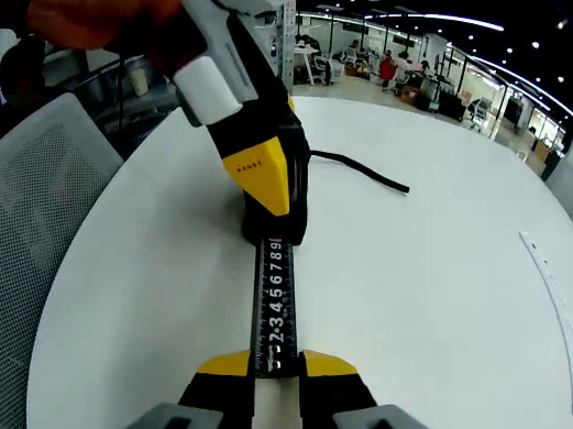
Quick one: how much further out is pixel [185, 150] than pixel [231, 217]? Use centimeters. Format: JSON -> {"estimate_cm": 9.8}
how far behind pixel [346, 319], depth-wise, is pixel [398, 216]? Use centimeters. Format: JSON -> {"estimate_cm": 7.6}
Q: distance between pixel [346, 319] and pixel [231, 217]? Use centimeters. Format: JSON -> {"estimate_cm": 12.8}
Looking at this photo, what's the depth of pixel [458, 356]? Use centimeters. Format: JSON -> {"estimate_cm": 11.1}
